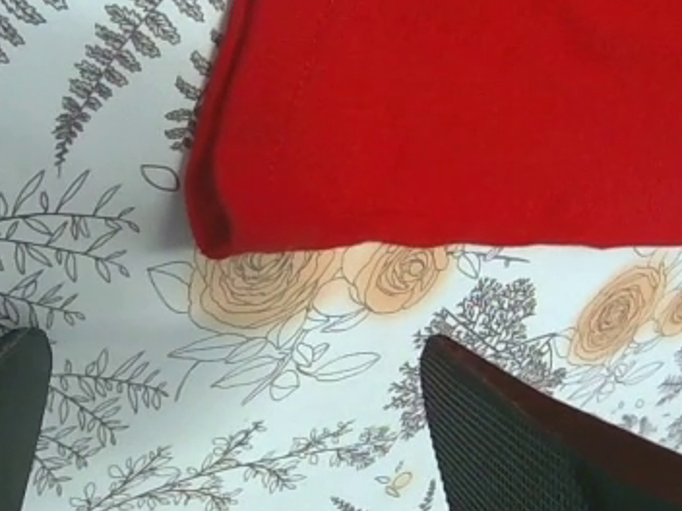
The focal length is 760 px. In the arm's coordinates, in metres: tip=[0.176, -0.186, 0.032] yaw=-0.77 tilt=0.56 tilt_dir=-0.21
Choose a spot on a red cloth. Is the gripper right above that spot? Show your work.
Red cloth: pixel (541, 14)
Where the gripper would land: (187, 298)
Gap right in the image ≈ 0.084 m
Gap up in the image ≈ 0.052 m
Image right, in the arm's axes = (cos(yaw), sin(yaw)) = (cos(-0.77), sin(-0.77)) = (0.718, -0.696)
Image up, in the arm's axes = (-sin(yaw), cos(yaw)) = (0.696, 0.718)
Move = gap right * image right + gap up * image up = 0.084 * (0.718, -0.696) + 0.052 * (0.696, 0.718) = (0.097, -0.021) m
Target = tip + move = (0.176, -0.186) + (0.097, -0.021) = (0.273, -0.207) m
Distance to move = sqrt(0.097^2 + (-0.021)^2) = 0.099 m
Lined up (within 0.02 m)? 0.099 >= 0.02, so no
